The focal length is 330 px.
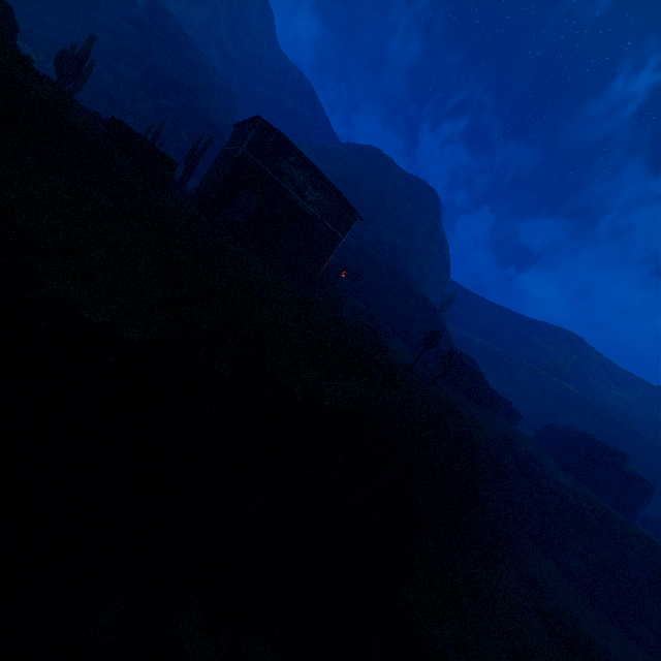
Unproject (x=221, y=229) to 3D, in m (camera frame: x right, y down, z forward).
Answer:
(-6.50, -6.00, 19.70)

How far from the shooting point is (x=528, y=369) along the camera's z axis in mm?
66000

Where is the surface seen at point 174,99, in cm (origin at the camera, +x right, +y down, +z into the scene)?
(-2036, -3003, 4300)

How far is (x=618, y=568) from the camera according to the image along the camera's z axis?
2309 centimetres

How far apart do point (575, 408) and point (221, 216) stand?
207 feet

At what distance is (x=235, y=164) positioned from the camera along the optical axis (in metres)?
20.0

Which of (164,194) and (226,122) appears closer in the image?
(164,194)

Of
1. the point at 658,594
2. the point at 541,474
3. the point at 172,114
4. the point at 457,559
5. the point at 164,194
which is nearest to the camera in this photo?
the point at 457,559

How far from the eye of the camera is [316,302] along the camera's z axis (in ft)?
69.8

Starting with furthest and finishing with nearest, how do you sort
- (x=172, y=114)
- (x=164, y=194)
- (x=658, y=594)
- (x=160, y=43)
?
(x=160, y=43), (x=172, y=114), (x=658, y=594), (x=164, y=194)

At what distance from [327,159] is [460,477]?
6112cm

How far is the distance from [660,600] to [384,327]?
28.3 metres

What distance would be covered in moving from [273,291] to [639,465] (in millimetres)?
61184

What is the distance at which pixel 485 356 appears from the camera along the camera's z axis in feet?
234

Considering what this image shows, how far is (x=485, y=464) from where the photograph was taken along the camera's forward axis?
19.5 meters

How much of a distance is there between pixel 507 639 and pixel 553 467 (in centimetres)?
2296

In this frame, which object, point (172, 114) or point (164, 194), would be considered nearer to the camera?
point (164, 194)

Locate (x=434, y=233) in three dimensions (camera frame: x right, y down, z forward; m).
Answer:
(20.14, -18.74, 64.12)

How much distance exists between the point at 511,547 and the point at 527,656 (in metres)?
7.05

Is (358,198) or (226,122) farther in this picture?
(358,198)

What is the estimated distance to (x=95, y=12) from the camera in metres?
41.4

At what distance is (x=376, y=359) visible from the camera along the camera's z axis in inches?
704

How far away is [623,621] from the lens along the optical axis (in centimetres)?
2091
